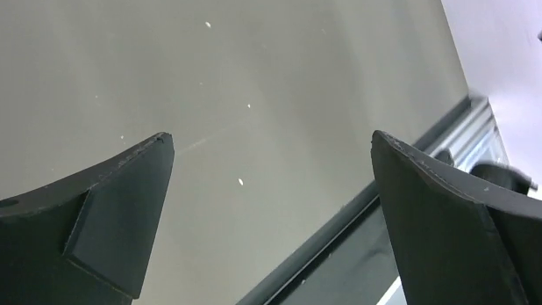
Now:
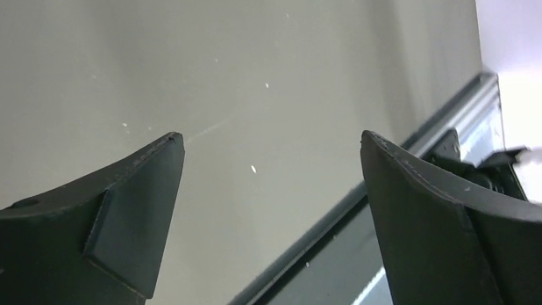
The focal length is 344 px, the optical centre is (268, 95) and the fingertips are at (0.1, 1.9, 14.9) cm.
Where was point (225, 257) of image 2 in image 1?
[218, 267]
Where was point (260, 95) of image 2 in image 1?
[244, 114]
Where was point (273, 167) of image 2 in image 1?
[259, 181]
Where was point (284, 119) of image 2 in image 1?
[269, 136]
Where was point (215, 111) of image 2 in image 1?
[201, 127]
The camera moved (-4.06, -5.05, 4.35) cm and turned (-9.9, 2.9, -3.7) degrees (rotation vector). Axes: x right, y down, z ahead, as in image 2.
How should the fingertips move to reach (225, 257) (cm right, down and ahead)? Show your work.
In image 1: (218, 267)
Lens distortion: small
Without the rotation = (218, 267) rotated by (9.9, -2.9, 3.7) degrees = (195, 195)
Shift in y = 195 - 257 = -62 px
Pixels from centre = 195 - 95 = 100 px
Depth = (focal length * move down - pixels from centre * move ahead) / shift = (344 * (-5.05) - 100 * 4.35) / (-62) = (-1737.2 - 435) / (-62) = -2172.2 / (-62) = 35.0 cm
Right of the camera = (x - centre x) * depth / focal length = (225 - 268) * 35.0 / 344 = -4.4 cm
Down from the camera = (y - centre y) * depth / focal length = (257 - 95) * 35.0 / 344 = 16.5 cm
From the fingertips = (right, down, depth) - fingertips = (-4.4, 16.5, 35.0) - (0.1, 1.9, 14.9) = (-4.5, 14.6, 20.1) cm
If I closed now, would that point be between the fingertips? no
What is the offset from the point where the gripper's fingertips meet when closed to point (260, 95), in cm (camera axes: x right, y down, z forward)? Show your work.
In image 1: (244, 114)
Lens distortion: small
Without the rotation = (244, 114) rotated by (9.9, -2.9, 3.7) degrees = (227, 52)
Shift in y = 52 - 95 = -43 px
Pixels from centre = 52 - 95 = -43 px
Depth = (focal length * move down - pixels from centre * move ahead) / shift = (344 * (-5.05) - (-43) * 4.35) / (-43) = (-1737.2 - (-187.05)) / (-43) = -1550.15 / (-43) = 36.1 cm
Right of the camera = (x - centre x) * depth / focal length = (260 - 268) * 36.1 / 344 = -0.8 cm
Down from the camera = (y - centre y) * depth / focal length = (95 - 95) * 36.1 / 344 = 0.0 cm
From the fingertips = (right, down, depth) - fingertips = (-0.8, 0.0, 36.1) - (0.1, 1.9, 14.9) = (-0.9, -1.9, 21.2) cm
If I closed now, would that point be between the fingertips? no
